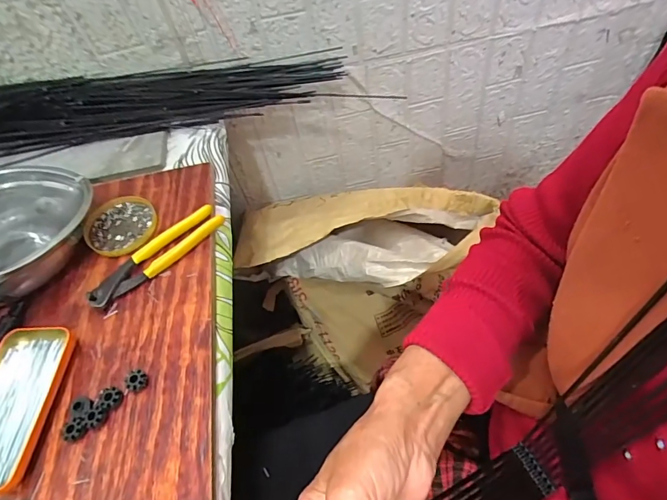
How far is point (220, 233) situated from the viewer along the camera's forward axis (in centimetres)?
52.2

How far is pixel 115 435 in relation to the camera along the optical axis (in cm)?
37.2

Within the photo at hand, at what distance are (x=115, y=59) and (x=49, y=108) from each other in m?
0.128

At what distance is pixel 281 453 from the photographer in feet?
1.655

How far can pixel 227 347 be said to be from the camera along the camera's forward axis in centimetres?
44.3

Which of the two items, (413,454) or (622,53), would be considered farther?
(622,53)

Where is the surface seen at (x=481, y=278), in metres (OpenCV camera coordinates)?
(0.116, 0.023, 0.326)

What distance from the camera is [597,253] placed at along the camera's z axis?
209mm

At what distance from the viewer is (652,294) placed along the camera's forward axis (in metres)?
0.179

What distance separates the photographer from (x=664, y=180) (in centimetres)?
17.0

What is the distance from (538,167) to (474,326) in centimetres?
86.4

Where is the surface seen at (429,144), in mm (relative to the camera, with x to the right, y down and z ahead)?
(211, -231, 909)

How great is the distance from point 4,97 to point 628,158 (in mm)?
838

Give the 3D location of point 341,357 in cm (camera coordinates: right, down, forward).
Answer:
(1.9, 26.1, 101.1)

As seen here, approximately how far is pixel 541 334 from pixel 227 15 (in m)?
0.623

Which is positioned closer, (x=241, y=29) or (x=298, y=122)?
(x=241, y=29)

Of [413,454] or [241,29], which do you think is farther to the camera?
[241,29]

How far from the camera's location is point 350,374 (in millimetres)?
1034

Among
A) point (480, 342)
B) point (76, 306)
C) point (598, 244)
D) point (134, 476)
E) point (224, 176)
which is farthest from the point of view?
point (224, 176)

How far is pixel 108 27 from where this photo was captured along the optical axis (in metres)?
0.634

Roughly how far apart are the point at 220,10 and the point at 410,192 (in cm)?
42.4

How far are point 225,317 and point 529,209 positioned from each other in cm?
32.4

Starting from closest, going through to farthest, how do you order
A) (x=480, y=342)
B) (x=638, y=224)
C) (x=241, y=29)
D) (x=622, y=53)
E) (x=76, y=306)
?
(x=638, y=224) → (x=480, y=342) → (x=76, y=306) → (x=241, y=29) → (x=622, y=53)
